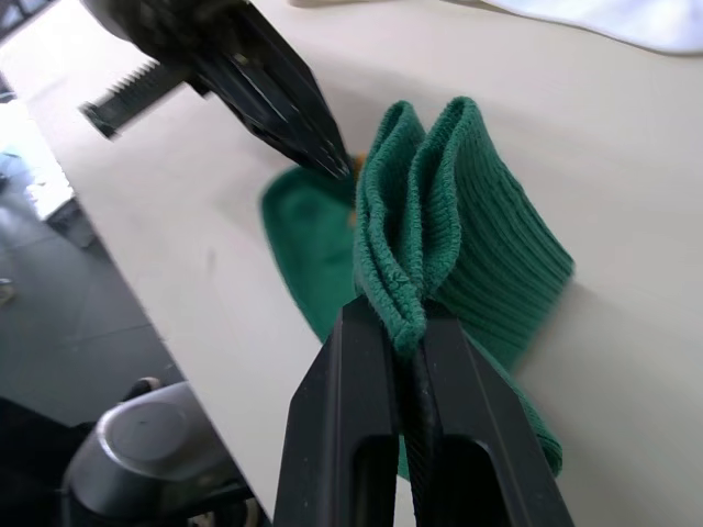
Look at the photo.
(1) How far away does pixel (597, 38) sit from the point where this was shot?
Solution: Looks like 21.3 cm.
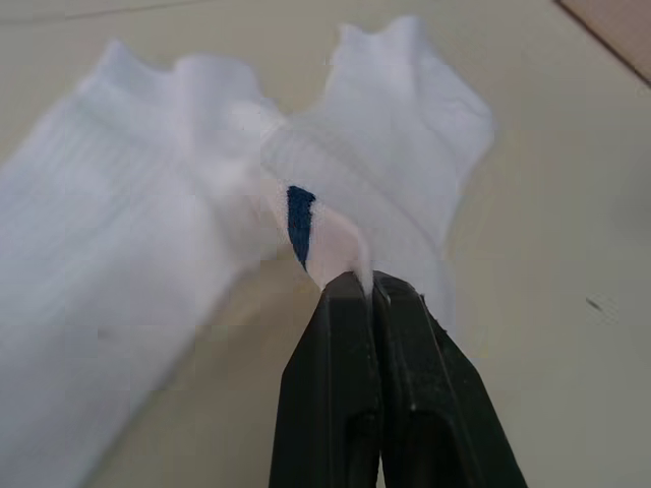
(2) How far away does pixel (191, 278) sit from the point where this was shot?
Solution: Looks like 12.6 cm.
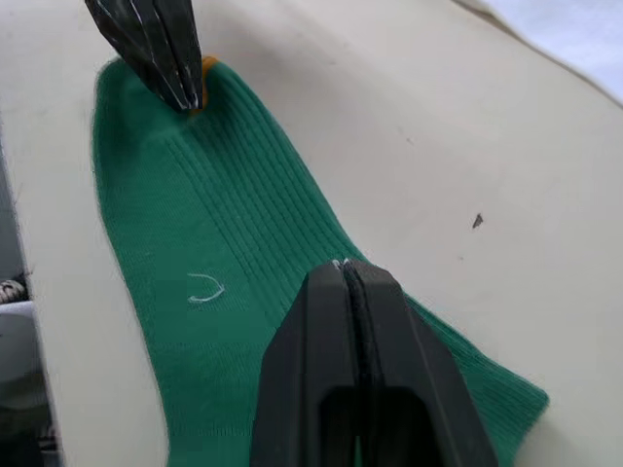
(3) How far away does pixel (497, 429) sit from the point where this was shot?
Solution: Looks like 10.3 cm.
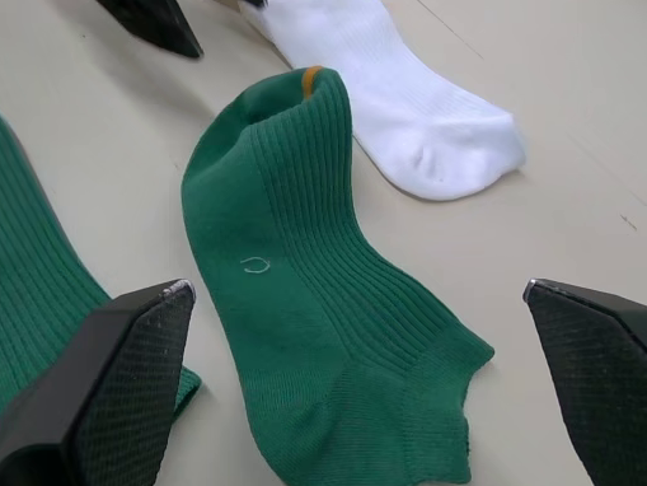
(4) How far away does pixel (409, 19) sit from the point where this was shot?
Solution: Looks like 34.1 cm.
